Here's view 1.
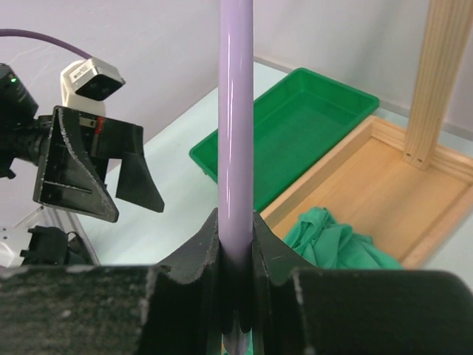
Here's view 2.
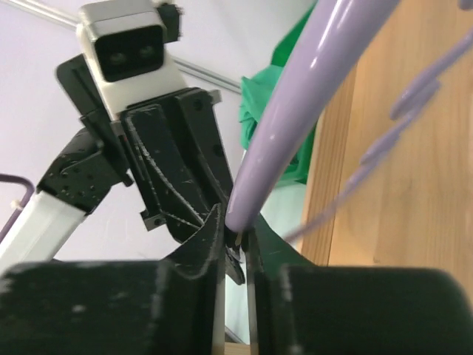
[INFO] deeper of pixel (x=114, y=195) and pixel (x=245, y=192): pixel (x=114, y=195)
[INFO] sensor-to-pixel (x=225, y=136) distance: 100.2 cm
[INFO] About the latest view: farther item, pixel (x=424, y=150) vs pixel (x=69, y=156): pixel (x=424, y=150)
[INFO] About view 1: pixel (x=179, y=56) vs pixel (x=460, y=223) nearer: pixel (x=460, y=223)
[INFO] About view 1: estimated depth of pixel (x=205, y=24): 88.1 cm
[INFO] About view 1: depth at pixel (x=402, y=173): 55.0 cm
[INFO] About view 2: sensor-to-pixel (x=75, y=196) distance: 28.4 cm
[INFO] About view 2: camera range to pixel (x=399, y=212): 32.1 cm
